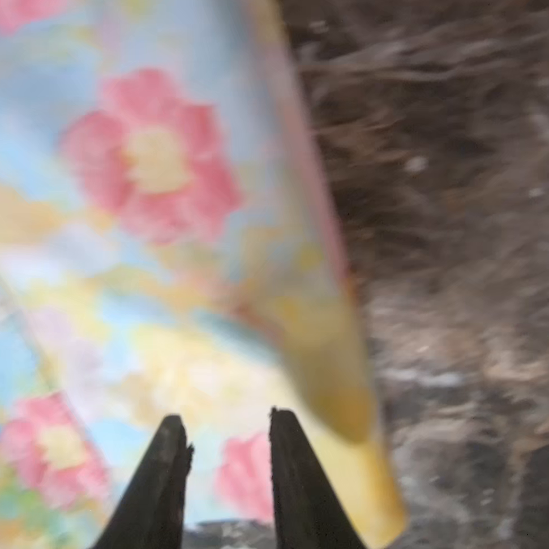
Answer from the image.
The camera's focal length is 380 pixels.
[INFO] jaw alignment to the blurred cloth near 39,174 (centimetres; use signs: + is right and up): -5.6, +4.8
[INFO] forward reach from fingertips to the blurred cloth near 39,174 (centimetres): 4.3
